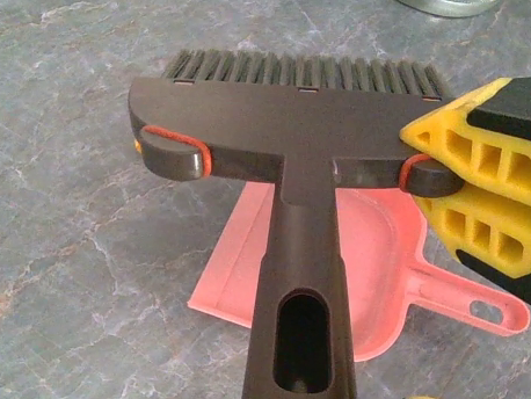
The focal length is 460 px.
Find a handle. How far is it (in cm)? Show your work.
Pixel: (438, 290)
Endpoints: (409, 279), (528, 324)
Size in pixels = sqrt((528 - 409)^2 + (324 - 279)^2) = 127 px
Physical size ≈ 8.1 cm
Depth = focal length * physical size / size in pixels = 460 * 8.1 / 127 = 29.3 cm
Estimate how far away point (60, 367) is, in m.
0.251
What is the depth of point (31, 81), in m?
0.302
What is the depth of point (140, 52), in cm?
33.3
